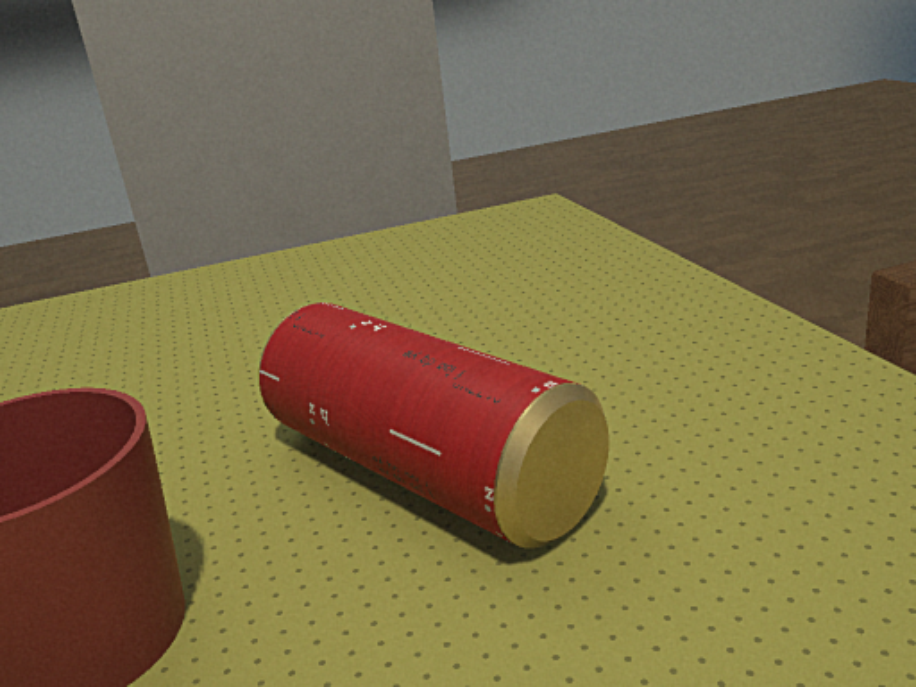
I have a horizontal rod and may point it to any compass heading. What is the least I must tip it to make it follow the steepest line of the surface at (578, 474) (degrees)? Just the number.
90

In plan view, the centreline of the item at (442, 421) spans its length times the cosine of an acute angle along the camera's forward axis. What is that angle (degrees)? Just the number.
42

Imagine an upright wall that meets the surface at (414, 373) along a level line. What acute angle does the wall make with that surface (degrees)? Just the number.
65

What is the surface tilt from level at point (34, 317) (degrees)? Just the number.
0

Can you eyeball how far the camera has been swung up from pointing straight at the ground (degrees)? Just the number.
65

